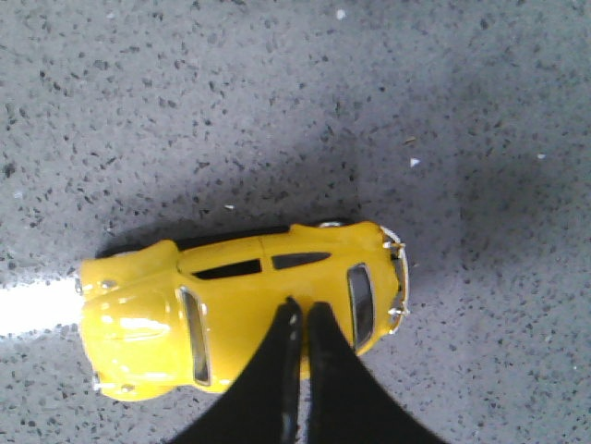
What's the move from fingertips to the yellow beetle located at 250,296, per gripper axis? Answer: left by 0.5 in, up by 0.2 in and forward by 0.4 in
